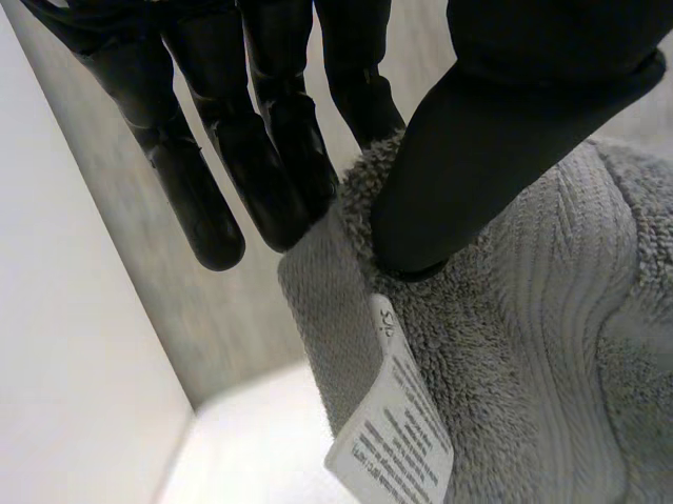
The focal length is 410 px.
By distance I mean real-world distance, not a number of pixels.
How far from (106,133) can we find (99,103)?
0.044m

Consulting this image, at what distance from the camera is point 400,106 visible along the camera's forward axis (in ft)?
2.214

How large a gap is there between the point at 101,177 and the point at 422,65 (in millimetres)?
537

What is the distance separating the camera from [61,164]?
1.907 ft

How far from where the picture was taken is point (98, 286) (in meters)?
0.560

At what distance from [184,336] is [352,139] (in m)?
0.426

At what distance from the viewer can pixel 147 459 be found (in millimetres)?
515

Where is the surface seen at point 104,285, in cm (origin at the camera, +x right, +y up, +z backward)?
(-32.5, -4.7, -57.8)

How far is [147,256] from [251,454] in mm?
345

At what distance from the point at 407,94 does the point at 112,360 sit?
58.5 centimetres

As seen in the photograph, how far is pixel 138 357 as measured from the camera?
59.1cm

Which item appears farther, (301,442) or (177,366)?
(177,366)

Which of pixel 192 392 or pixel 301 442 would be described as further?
pixel 192 392

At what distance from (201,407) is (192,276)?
0.729 feet

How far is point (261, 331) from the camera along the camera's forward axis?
2.295 feet

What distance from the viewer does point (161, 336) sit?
675 mm

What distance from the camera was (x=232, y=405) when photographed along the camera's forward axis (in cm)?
65.4

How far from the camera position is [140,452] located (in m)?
0.506

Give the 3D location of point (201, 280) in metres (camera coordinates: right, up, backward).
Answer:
(-0.220, -0.046, -0.676)

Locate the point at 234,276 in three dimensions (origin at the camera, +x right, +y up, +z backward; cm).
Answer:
(-16.8, -4.0, -68.2)

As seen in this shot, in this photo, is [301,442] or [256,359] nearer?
[301,442]
